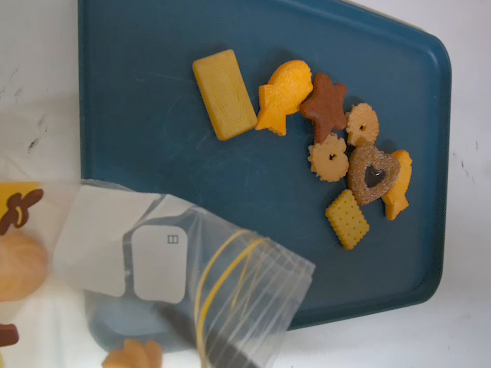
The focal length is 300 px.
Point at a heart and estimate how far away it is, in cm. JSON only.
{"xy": [373, 169], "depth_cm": 27.7}
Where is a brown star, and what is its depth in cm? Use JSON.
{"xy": [322, 110], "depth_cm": 24.5}
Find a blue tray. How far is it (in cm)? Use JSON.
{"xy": [163, 10], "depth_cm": 21.0}
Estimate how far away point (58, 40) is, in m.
0.188
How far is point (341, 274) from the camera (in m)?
0.287
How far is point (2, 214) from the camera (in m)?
0.178
